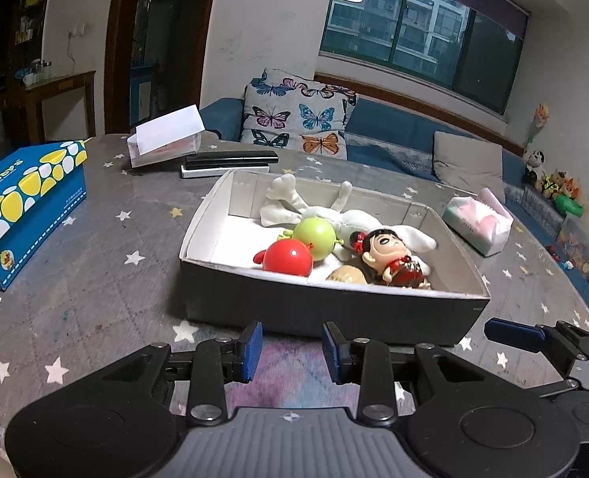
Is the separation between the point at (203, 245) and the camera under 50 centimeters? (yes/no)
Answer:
yes
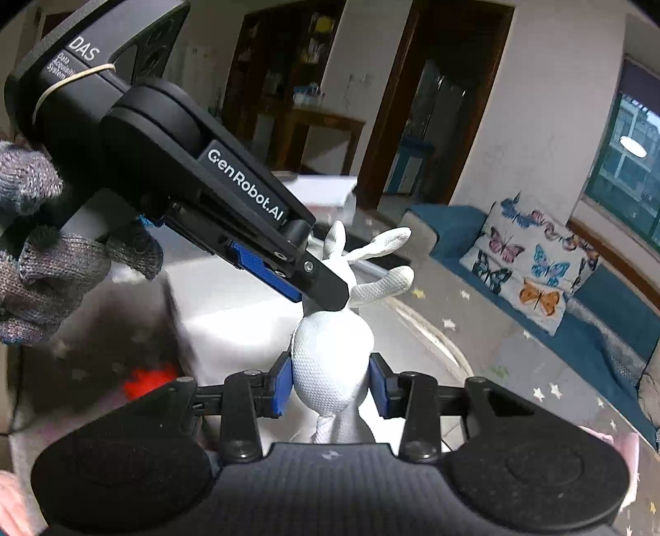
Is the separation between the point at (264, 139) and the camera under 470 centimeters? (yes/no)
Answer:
yes
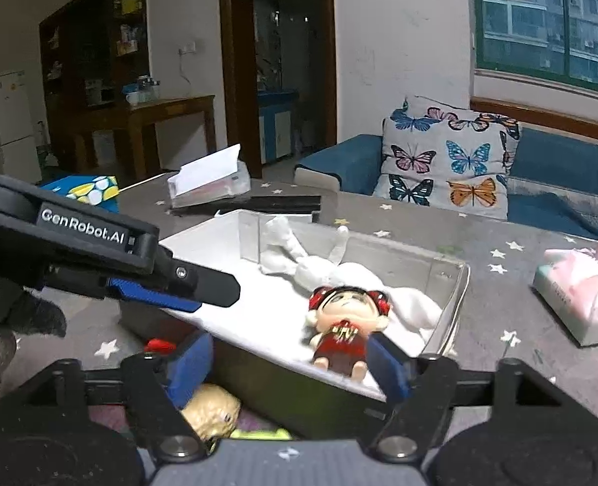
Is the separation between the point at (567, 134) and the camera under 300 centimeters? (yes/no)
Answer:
yes
